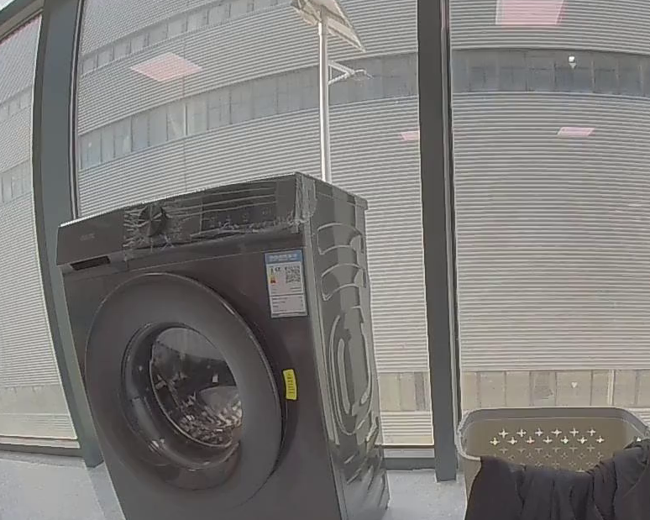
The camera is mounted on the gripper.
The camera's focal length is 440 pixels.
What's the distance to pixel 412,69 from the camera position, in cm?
Maybe 131.1 centimetres.
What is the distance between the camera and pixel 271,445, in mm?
Looks like 732 millimetres.
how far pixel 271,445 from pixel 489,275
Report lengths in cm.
I get 82.8 centimetres.
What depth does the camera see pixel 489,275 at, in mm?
Approximately 1251 millimetres.
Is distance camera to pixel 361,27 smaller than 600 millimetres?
no
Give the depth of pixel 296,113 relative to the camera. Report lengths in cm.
I'd say 144.5 centimetres.
